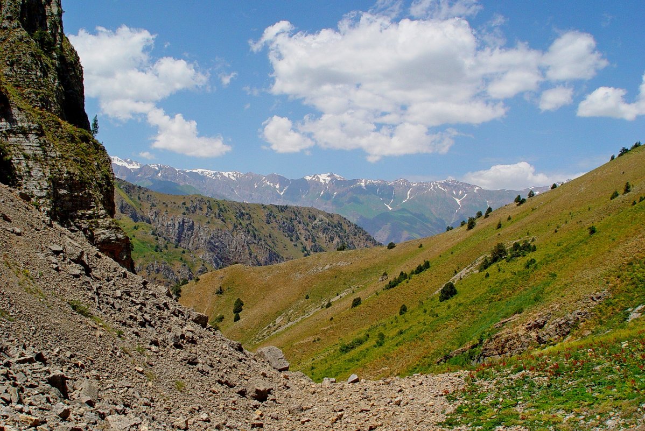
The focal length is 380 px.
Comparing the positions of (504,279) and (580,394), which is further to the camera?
(504,279)

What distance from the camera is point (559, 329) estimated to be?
2475 cm

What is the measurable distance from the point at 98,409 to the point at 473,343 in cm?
2569

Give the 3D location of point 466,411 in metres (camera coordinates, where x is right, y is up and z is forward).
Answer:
(6.20, -8.47, 16.25)

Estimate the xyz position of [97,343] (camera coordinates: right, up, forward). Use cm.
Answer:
(-928, -525, 1553)

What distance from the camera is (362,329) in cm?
5262

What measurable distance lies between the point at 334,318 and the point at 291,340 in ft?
26.9

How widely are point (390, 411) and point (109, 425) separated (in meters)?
11.9

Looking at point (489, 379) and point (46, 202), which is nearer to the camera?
point (489, 379)

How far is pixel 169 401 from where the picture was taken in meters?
15.5

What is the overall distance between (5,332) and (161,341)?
8016 millimetres

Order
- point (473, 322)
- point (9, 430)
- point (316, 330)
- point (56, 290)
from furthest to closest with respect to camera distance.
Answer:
point (316, 330), point (473, 322), point (56, 290), point (9, 430)

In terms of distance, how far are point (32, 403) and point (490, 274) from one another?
44.2 metres

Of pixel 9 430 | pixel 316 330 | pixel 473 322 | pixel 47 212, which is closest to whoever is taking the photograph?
pixel 9 430

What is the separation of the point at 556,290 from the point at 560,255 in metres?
9.03

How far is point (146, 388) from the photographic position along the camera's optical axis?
49.7ft

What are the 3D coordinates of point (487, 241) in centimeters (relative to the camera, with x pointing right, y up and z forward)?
(2819, -441, 6444)

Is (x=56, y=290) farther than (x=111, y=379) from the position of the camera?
Yes

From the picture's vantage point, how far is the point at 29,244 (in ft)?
61.2

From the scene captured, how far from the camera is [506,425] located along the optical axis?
13.9 metres

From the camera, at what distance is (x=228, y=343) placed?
26.2 m

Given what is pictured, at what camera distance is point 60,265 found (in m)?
19.0

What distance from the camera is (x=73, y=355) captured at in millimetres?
13969
